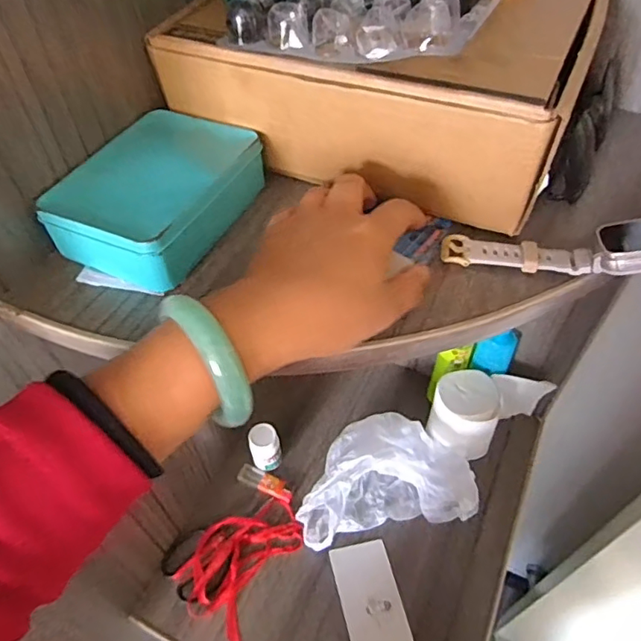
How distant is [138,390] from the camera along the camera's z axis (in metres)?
0.214

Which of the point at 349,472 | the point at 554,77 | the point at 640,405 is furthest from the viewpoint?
the point at 640,405

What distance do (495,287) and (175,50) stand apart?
0.250 m

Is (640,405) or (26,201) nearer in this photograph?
(26,201)

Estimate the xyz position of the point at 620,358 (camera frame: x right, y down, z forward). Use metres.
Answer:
(0.488, 0.061, 0.875)

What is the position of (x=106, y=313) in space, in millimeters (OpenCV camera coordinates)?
(-126, -4, 314)

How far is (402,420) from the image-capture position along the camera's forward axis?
2.355ft

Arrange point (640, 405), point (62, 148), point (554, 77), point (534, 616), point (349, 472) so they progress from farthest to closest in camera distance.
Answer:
1. point (534, 616)
2. point (640, 405)
3. point (349, 472)
4. point (62, 148)
5. point (554, 77)

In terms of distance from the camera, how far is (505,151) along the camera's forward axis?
0.291 metres

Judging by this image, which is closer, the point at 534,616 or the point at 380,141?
the point at 380,141

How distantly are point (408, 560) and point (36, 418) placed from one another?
566 millimetres

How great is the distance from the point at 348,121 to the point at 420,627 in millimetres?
564

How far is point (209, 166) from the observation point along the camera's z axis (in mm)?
330

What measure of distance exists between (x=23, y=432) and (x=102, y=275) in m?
0.149

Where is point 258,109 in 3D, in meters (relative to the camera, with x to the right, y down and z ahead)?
(-0.040, -0.136, 0.344)

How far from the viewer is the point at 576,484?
1.018 metres

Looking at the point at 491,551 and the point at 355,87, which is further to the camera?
the point at 491,551

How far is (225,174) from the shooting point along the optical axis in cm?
32.9

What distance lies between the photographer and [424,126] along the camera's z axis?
30.0 centimetres

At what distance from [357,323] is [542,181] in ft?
0.457

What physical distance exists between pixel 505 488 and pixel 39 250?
0.629 metres

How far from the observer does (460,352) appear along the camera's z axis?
70.2 cm

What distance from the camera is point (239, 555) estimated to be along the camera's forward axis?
0.662m
